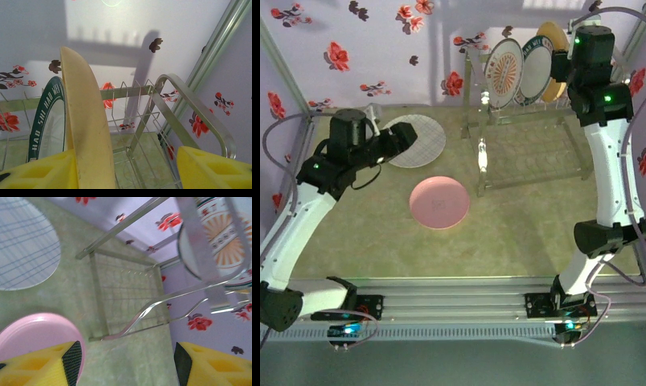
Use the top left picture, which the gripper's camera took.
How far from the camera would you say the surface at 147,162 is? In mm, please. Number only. 584
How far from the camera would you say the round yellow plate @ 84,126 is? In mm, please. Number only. 88
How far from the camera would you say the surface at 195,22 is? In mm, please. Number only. 382
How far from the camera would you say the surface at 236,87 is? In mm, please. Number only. 381
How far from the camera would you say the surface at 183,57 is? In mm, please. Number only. 449
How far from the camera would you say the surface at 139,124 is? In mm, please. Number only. 464
